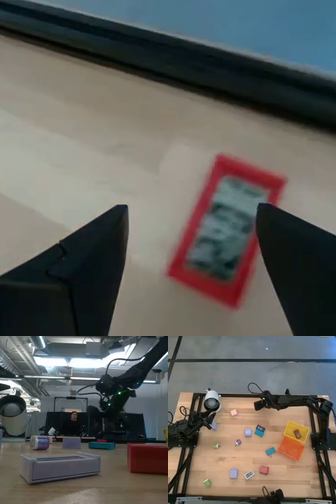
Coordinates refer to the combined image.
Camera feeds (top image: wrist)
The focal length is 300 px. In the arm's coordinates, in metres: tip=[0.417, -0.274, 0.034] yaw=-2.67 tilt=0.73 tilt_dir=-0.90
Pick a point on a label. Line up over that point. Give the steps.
Label: pixel (225, 228)
Spot straight below the gripper: (204, 233)
Error right in the image ~ 0.010 m
Error up in the image ~ 0.002 m
Image right, in the arm's axes = (cos(yaw), sin(yaw)) = (cos(-2.67), sin(-2.67)) = (-0.891, -0.454)
Image up, in the arm's axes = (-sin(yaw), cos(yaw)) = (0.454, -0.891)
Move = error right * image right + error up * image up = 0.010 * (-0.891, -0.454) + 0.002 * (0.454, -0.891) = (-0.008, -0.006) m
New position = tip + move = (0.417, -0.274) + (-0.008, -0.006) = (0.409, -0.280) m
Length of the move = sqrt((-0.008)**2 + (-0.006)**2) = 0.010 m
Lined up already (within 0.02 m)? 0.010 < 0.02, so yes
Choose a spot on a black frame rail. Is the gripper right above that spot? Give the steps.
Black frame rail: pixel (262, 79)
Spot straight below the gripper: (204, 233)
Error right in the image ~ 0.035 m
Error up in the image ~ 0.079 m
Image right, in the arm's axes = (cos(yaw), sin(yaw)) = (cos(-2.67), sin(-2.67)) = (-0.891, -0.454)
Image up, in the arm's axes = (-sin(yaw), cos(yaw)) = (0.454, -0.891)
Move = error right * image right + error up * image up = 0.035 * (-0.891, -0.454) + 0.079 * (0.454, -0.891) = (0.005, -0.086) m
New position = tip + move = (0.417, -0.274) + (0.005, -0.086) = (0.422, -0.360) m
Length of the move = sqrt(0.005**2 + (-0.086)**2) = 0.086 m
Lined up (within 0.02 m)? 0.086 >= 0.02, so no
